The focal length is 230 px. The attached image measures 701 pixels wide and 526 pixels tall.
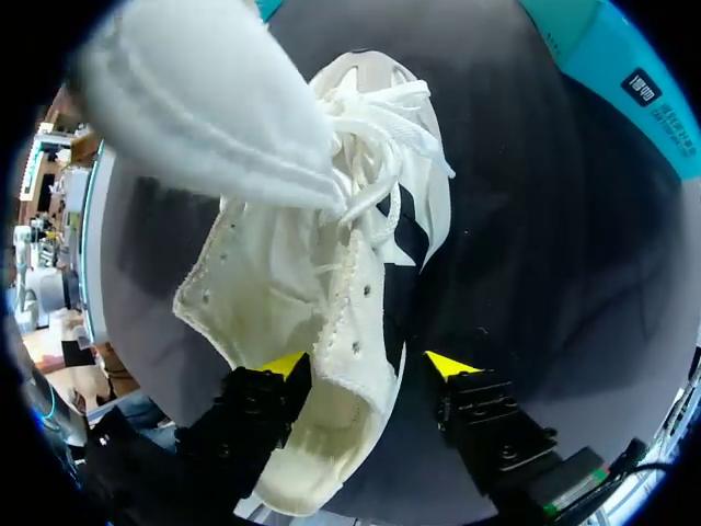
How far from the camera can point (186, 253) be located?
20.8cm

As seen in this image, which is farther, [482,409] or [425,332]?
[425,332]

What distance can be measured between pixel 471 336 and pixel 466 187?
4.33 inches

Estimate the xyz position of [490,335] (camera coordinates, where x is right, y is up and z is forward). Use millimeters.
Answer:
(94, -50, 152)

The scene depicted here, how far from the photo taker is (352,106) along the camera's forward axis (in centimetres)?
8.3

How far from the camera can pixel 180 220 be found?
0.209 metres

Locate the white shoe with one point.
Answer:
(296,274)

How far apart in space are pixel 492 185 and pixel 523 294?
8.5 centimetres

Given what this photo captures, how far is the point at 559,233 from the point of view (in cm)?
13.5

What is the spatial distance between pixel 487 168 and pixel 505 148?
2.7 cm

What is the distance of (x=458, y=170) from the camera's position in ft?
0.489

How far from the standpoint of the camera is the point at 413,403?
0.166 meters

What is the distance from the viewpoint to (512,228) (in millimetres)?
144

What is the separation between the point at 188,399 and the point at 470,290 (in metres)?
0.406

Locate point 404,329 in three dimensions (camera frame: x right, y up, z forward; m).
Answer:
(0.028, -0.044, 0.163)

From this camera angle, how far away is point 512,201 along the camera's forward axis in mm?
142

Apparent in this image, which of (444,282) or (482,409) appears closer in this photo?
(482,409)
